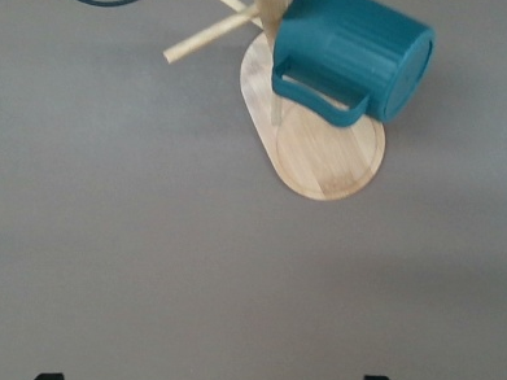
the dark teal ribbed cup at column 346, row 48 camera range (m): 0.35
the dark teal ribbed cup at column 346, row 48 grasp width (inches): 4
